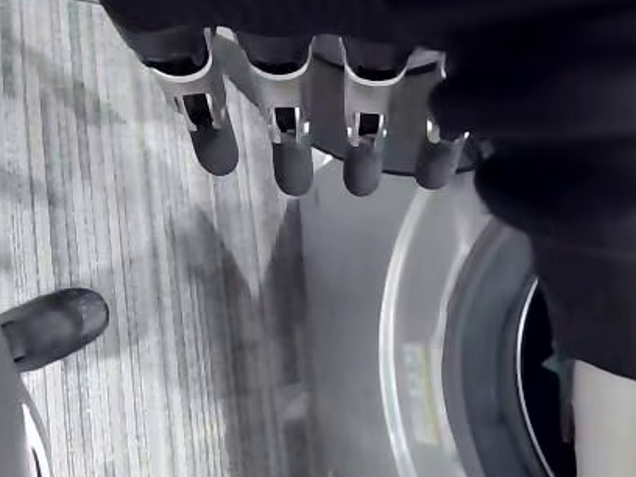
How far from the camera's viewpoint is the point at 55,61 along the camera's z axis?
61.0 cm

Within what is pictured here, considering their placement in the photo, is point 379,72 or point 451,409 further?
point 451,409

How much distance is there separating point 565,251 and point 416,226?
446 millimetres

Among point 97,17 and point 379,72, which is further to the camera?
point 97,17

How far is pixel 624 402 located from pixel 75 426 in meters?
0.62

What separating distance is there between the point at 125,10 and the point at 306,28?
0.119 ft

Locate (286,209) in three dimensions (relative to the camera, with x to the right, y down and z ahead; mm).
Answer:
(-43, -40, 685)

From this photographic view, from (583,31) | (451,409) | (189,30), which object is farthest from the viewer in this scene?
(451,409)

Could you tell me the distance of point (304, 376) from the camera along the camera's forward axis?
0.66 m

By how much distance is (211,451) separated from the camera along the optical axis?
61.0 cm

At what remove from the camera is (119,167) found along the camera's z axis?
0.62 metres

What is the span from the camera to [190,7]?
0.09m

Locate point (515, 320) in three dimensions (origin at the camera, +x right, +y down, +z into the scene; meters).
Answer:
(0.160, 0.067, 0.364)

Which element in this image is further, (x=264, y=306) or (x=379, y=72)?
(x=264, y=306)

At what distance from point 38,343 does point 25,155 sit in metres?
0.21

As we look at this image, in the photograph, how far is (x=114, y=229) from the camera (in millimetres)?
607

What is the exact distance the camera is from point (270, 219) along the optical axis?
2.221 feet

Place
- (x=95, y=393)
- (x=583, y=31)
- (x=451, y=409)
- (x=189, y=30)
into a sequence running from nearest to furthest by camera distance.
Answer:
1. (x=583, y=31)
2. (x=189, y=30)
3. (x=451, y=409)
4. (x=95, y=393)

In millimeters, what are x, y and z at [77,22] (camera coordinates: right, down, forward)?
(-285, -259, 627)

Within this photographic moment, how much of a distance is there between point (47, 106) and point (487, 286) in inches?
21.00

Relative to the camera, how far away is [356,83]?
14.2 centimetres

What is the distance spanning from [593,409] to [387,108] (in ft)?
0.37

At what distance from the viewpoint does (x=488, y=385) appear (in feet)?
1.27
